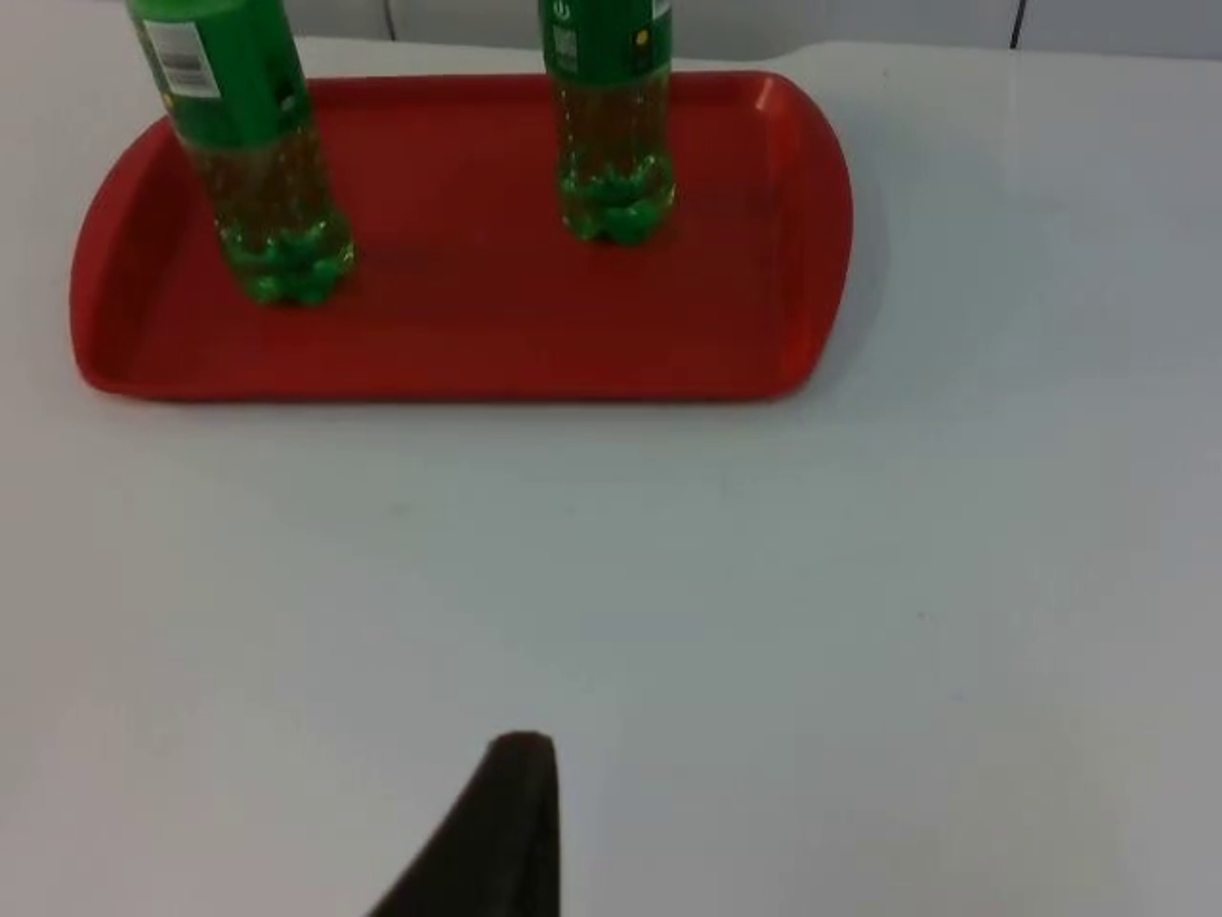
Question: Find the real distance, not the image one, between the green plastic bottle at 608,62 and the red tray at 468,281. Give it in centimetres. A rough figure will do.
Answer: 13 cm

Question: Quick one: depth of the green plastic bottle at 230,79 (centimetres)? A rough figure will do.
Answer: 48 cm

